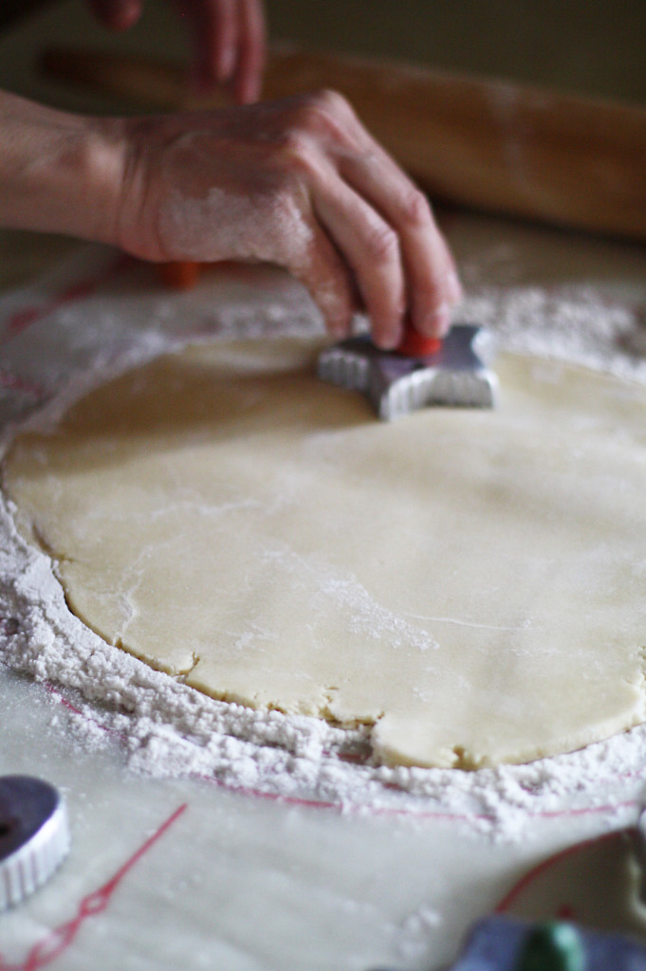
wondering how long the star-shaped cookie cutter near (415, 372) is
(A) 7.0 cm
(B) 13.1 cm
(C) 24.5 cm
(A) 7.0 cm

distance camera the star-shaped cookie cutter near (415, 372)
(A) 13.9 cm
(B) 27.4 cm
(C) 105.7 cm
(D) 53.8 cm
(D) 53.8 cm

